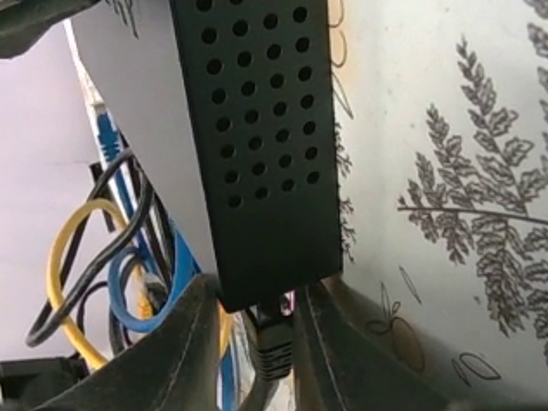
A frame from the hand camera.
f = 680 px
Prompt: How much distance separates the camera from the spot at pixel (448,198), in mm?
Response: around 91 mm

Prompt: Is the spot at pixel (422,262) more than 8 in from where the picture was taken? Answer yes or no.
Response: no

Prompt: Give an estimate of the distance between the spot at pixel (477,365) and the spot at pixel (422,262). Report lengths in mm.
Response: around 17 mm

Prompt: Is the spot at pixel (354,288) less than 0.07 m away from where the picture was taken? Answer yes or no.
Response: no

